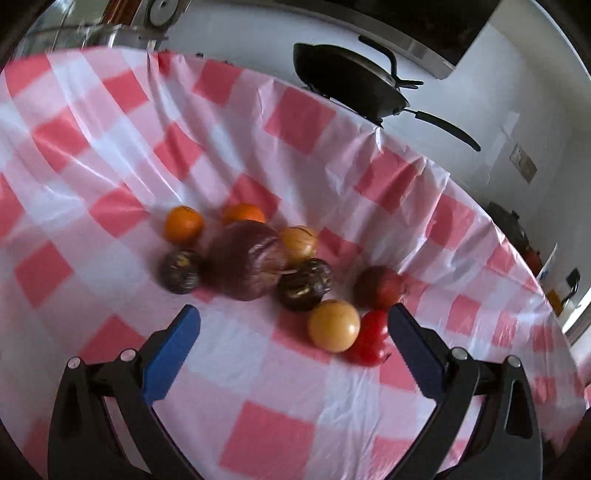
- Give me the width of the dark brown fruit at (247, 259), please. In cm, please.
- 6.0 centimetres
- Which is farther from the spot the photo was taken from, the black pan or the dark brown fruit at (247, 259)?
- The black pan
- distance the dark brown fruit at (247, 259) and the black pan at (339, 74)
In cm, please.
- 42.0 centimetres
